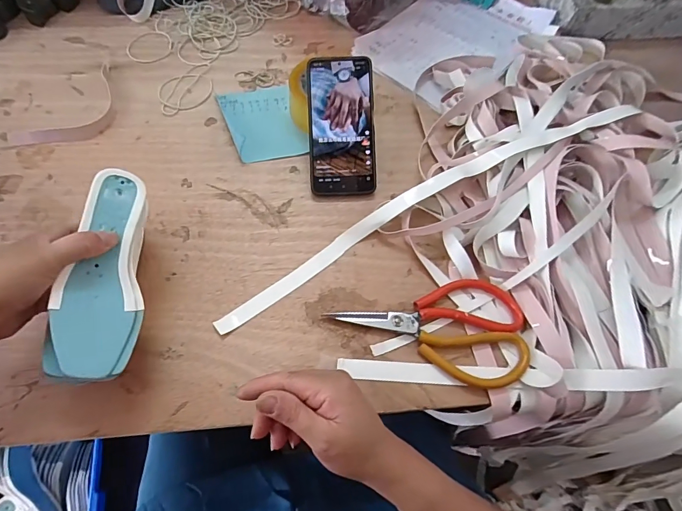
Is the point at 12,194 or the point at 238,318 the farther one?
the point at 12,194

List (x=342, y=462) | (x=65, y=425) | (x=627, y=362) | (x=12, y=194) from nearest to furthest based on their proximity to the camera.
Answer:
1. (x=342, y=462)
2. (x=65, y=425)
3. (x=627, y=362)
4. (x=12, y=194)

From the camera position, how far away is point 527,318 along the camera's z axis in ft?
1.344

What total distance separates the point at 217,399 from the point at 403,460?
0.172 metres

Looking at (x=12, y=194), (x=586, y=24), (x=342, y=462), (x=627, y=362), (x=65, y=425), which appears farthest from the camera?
(x=586, y=24)

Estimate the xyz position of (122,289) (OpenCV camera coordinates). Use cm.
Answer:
(-19.6, 3.1, 33.3)

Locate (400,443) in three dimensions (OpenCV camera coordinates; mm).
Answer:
(48, 157, 335)

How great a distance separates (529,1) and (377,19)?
0.884 feet

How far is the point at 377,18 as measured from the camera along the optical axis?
0.610 metres

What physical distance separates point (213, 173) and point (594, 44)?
57.2cm

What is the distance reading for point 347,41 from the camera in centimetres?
61.4

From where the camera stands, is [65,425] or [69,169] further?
[69,169]

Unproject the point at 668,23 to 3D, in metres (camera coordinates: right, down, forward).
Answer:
(0.464, -0.333, 0.620)

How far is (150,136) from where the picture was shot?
502 mm

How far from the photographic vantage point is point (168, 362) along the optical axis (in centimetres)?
37.0

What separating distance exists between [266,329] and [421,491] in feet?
0.632

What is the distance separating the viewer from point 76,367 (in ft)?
0.945

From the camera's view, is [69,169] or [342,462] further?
[69,169]

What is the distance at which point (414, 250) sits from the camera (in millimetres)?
444

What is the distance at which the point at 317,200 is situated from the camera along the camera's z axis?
47.3 cm

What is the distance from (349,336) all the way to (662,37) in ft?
2.156

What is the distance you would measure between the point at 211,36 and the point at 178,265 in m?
0.396

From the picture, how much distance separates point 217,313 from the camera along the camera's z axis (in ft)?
1.306
